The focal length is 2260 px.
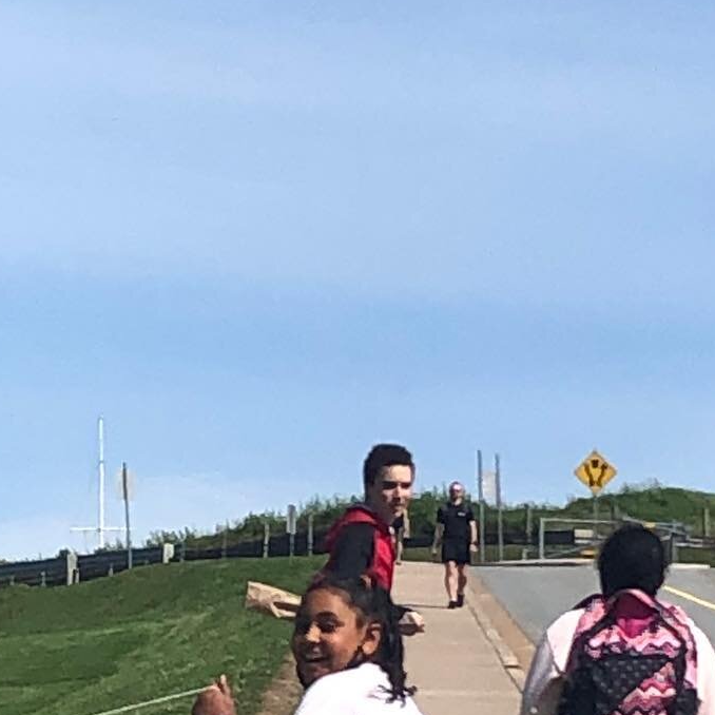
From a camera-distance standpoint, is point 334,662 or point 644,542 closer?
point 334,662

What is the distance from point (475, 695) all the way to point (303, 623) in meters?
13.5

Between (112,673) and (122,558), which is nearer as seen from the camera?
(112,673)

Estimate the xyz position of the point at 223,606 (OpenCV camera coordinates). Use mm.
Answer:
(-1981, 3685, 33278)

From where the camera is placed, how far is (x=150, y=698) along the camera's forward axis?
19626 mm

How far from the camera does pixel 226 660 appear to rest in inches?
847

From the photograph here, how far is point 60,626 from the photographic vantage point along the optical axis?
38904 mm

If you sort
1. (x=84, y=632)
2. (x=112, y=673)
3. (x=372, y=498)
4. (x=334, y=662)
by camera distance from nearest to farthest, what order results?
(x=334, y=662), (x=372, y=498), (x=112, y=673), (x=84, y=632)

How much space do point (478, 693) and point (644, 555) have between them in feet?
38.6

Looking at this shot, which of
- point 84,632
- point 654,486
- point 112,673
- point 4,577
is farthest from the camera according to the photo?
point 654,486

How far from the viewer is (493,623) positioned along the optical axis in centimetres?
2658

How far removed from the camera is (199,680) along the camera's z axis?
2025 centimetres

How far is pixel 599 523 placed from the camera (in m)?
60.5

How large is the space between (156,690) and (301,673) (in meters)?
15.5

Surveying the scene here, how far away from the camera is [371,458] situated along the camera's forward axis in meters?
9.05

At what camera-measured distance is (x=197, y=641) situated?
1045 inches

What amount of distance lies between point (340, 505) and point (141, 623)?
896 inches

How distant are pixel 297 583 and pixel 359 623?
1160 inches

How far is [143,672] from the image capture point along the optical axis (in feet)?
78.6

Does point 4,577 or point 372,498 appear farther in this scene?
point 4,577

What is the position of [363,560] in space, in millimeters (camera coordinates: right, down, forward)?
(21, 731, 8140)

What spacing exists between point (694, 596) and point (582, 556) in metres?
17.1

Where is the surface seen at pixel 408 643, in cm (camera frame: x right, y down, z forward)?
(52, 288, 2276)
